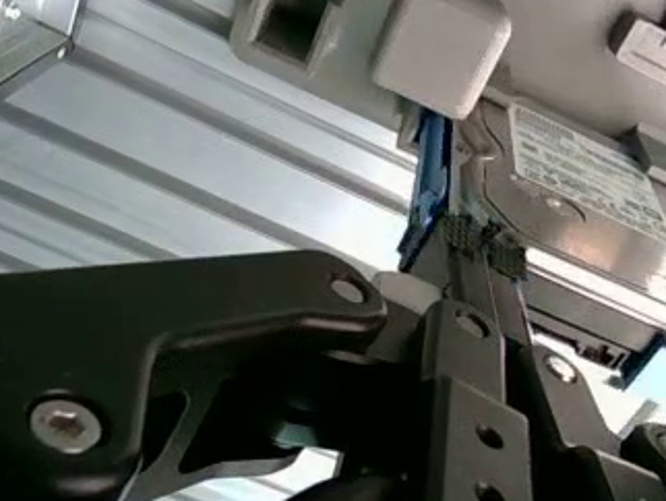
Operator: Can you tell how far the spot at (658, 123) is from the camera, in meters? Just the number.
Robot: 0.338
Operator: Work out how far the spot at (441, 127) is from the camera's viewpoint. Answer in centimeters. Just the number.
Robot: 28.9
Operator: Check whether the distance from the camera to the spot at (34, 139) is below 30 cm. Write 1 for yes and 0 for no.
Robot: 0
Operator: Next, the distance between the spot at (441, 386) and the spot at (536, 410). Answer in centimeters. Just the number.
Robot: 2.3
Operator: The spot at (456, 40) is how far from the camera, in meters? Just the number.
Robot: 0.202
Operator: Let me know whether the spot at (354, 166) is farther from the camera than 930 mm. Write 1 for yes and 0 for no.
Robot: 0
